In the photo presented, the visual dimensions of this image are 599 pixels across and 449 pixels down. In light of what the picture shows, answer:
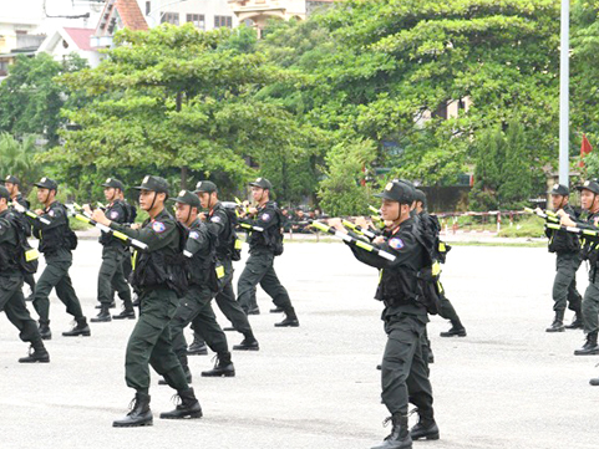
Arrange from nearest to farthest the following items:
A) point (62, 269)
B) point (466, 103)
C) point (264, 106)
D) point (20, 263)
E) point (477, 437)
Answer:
point (477, 437) < point (20, 263) < point (62, 269) < point (264, 106) < point (466, 103)

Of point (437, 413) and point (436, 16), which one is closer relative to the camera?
point (437, 413)

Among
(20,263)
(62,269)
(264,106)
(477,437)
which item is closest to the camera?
(477,437)

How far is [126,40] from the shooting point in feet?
177

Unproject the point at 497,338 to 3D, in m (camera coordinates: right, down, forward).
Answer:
(2.25, 1.30, 18.03)

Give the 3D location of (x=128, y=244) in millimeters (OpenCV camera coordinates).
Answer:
(-1235, 143, 11697)

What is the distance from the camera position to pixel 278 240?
19.5m

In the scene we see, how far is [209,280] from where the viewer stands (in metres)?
13.0

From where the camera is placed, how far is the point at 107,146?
52050mm

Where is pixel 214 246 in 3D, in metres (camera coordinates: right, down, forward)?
(-0.71, 0.19, 13.53)

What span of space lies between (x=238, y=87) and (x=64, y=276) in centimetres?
3681

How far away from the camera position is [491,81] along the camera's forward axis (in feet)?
177

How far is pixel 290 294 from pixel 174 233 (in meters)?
13.9

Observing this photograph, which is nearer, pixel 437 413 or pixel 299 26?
pixel 437 413

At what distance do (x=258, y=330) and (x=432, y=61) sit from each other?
3717 cm

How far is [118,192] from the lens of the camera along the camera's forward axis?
1965 centimetres

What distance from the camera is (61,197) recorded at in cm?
6354

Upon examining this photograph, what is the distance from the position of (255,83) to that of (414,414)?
43.1 meters

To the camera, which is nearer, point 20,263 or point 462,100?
point 20,263

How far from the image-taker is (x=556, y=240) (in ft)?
57.9

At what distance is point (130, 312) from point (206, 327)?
23.5ft

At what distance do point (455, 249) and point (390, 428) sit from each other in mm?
30293

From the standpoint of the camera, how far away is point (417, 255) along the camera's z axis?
410 inches
